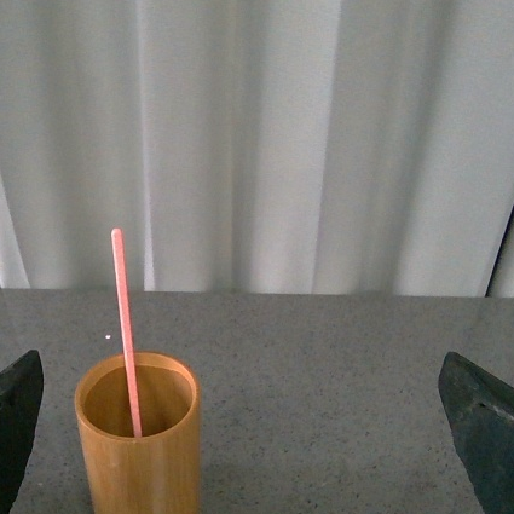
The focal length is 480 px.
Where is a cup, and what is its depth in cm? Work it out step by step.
Pixel: (142, 479)
Edge pixels: (82, 446), (198, 446)
Apparent span = 198 - 82 = 116 px
Physical span ≈ 7.4 cm
Depth = focal length × physical span / apparent span = 480 × 7.4 / 116 = 30.6 cm
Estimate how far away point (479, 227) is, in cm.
59.2
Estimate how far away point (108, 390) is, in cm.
34.1
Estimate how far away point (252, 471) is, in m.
0.407
